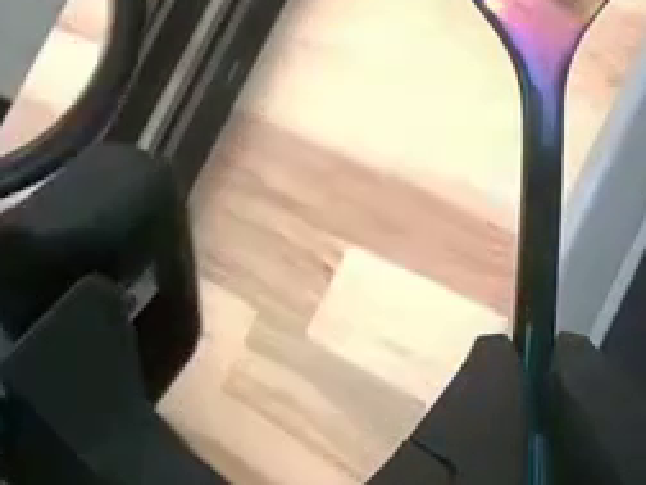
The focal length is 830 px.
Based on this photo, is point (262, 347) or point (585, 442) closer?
point (585, 442)

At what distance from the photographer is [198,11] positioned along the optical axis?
0.460 metres

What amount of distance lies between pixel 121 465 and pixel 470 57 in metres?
0.265

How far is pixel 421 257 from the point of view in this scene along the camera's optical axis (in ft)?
1.134

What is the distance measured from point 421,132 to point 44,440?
24.8 centimetres

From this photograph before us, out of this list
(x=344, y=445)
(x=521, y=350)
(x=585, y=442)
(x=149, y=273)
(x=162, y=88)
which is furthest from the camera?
(x=162, y=88)

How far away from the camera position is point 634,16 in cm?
31.8

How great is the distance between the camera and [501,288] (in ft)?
1.044

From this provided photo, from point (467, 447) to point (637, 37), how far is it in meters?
0.285

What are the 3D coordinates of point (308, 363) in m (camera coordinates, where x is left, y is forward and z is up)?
(0.005, 0.365, -0.052)

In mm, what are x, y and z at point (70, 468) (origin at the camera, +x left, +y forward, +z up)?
(42, 150, -38)

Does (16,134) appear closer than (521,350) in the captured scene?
No

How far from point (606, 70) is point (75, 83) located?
13.15 inches

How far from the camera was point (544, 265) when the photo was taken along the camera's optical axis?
0.104 meters

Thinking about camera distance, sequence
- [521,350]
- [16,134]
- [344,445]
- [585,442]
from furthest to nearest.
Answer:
[16,134] → [344,445] → [521,350] → [585,442]

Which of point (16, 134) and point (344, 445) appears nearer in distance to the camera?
point (344, 445)

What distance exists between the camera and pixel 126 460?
5.89 inches

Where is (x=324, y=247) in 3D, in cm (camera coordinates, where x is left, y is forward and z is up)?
(-0.2, 38.0, -0.2)

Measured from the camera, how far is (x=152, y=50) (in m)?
0.471

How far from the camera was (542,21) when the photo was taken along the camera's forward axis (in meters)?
0.100

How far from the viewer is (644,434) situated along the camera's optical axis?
0.237ft

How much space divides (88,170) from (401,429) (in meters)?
0.187

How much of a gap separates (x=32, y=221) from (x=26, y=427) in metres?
0.039
